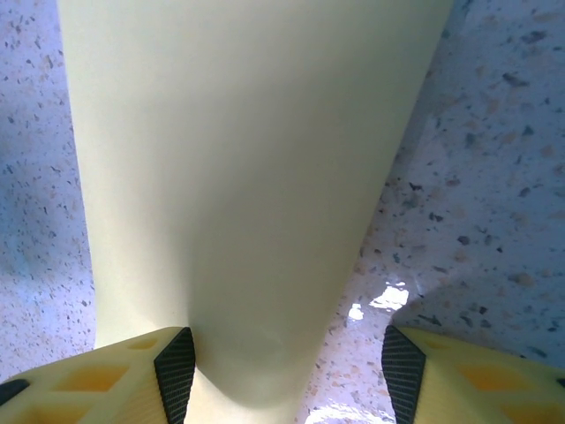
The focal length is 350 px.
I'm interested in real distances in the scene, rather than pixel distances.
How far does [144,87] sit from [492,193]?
0.097 m

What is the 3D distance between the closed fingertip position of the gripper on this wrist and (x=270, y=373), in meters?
0.026

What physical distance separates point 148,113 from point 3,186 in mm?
125

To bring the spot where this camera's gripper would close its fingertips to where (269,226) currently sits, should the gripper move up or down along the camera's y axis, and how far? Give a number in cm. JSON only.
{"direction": "up", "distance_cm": 3.2}

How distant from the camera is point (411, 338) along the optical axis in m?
0.079

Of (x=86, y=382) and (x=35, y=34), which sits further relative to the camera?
(x=35, y=34)

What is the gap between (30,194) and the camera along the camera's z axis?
0.164m

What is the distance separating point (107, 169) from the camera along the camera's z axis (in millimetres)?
121

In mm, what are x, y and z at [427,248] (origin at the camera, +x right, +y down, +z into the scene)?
(34, 8, 81)

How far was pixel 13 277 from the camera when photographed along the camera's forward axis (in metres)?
0.201

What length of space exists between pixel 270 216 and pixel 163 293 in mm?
57

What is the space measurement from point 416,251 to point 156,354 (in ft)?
0.207

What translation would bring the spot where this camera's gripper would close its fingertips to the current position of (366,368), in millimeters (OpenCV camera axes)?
(23, 10, 7)

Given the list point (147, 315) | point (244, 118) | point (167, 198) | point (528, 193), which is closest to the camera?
point (528, 193)

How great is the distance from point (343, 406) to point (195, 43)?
115 millimetres

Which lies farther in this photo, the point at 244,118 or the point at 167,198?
the point at 167,198

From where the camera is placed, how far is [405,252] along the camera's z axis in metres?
0.084

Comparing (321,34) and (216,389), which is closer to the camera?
(321,34)

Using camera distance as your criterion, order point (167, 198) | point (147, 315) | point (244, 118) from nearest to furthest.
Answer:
point (244, 118) < point (167, 198) < point (147, 315)

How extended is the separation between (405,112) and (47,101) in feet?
0.451

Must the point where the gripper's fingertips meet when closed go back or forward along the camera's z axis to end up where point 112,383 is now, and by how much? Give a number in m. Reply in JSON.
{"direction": "back", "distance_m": 0.024}

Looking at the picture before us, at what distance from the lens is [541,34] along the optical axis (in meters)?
0.061

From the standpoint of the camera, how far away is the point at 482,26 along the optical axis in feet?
0.212

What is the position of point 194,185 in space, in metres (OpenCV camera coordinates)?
(-0.027, -0.009, 0.104)

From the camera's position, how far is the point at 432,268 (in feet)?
0.270

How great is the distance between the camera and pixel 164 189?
0.110 m

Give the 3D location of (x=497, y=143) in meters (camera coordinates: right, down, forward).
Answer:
(0.043, -0.014, 0.069)
